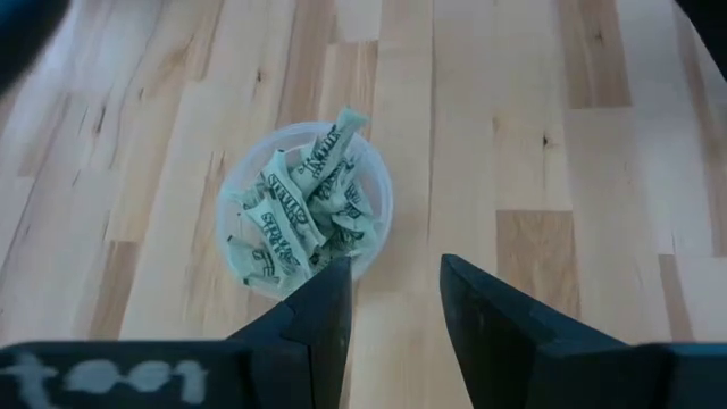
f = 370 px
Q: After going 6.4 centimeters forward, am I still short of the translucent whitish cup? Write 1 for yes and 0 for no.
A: 1
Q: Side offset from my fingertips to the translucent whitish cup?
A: left: 5.5 centimeters
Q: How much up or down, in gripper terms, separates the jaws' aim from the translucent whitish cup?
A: up: 1.9 centimeters
